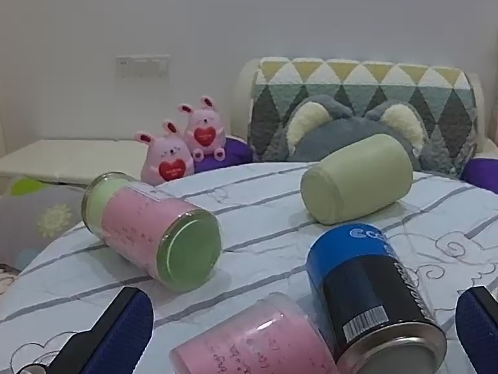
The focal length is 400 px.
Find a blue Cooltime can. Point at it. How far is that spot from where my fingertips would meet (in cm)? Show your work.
Where the fingertips would meet: at (300, 283), depth ≈ 13.1 cm
Blue Cooltime can: at (387, 342), depth ≈ 17.9 cm
Forward = object depth - fingertip depth = 17.9 - 13.1 = 4.8 cm
Right of the fingertips ≈ 4.2 cm
Down from the fingertips ≈ 4.4 cm
Straight-line distance = sqrt(forward^2 + right^2 + down^2) = sqrt(4.8^2 + 4.2^2 + 4.4^2) = 7.7 cm
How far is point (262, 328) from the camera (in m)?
0.182
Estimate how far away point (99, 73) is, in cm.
140.5
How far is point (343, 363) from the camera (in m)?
0.183
